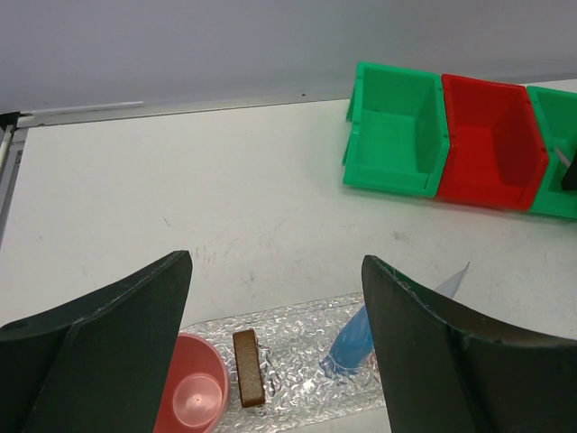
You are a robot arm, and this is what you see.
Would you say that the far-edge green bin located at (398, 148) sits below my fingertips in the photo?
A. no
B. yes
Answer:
A. no
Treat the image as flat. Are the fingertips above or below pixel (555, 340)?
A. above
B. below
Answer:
A. above
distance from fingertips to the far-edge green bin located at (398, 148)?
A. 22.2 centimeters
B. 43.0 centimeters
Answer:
B. 43.0 centimeters
